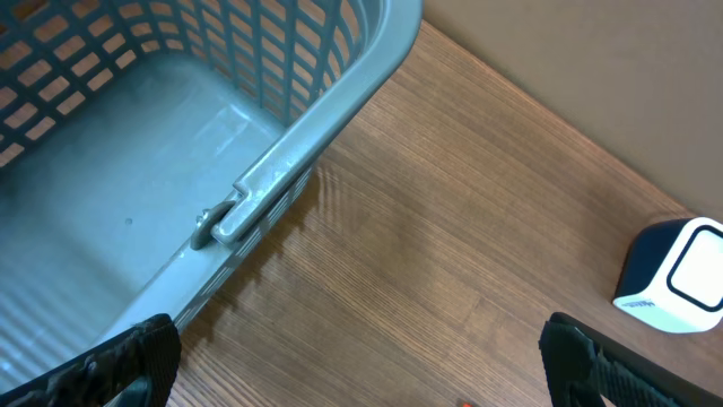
How far must I translate sideways so my jaws align with the basket @ (179, 101), in cm? 20 centimetres to the left.
